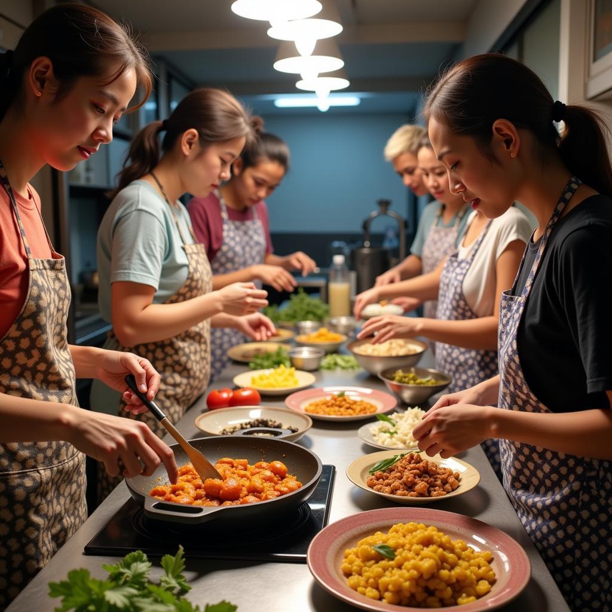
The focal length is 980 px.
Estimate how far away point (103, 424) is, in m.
1.47
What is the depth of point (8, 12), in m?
3.09
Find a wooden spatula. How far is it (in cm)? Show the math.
Pixel: (187, 449)
Endpoints: (125, 376), (221, 479)
Size in the image = sqrt((221 - 125)^2 + (479 - 376)^2) = 141 px
Actual size ≈ 23.8 cm
Depth = focal length * actual size / size in the image = 980 * 23.8 / 141 = 165.4 cm
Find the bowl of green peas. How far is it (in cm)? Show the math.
Pixel: (414, 383)
Endpoints: (378, 377), (450, 383)
Size in the image = sqrt((450 - 378)^2 + (383 - 377)^2) = 72 px
Actual size ≈ 16.1 cm
Depth = focal length * actual size / size in the image = 980 * 16.1 / 72 = 219.1 cm
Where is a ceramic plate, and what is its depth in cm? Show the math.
Pixel: (450, 462)
Endpoints: (346, 473), (480, 480)
Size in the image = sqrt((480 - 346)^2 + (480 - 473)^2) = 134 px
Actual size ≈ 23.5 cm
Depth = focal length * actual size / size in the image = 980 * 23.5 / 134 = 171.9 cm
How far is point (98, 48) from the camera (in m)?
1.69
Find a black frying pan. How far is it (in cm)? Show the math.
Pixel: (233, 450)
Endpoints: (134, 498), (320, 467)
Size in the image = sqrt((320 - 134)^2 + (498 - 467)^2) = 189 px
Actual size ≈ 31.8 cm
Depth = focal length * actual size / size in the image = 980 * 31.8 / 189 = 164.9 cm
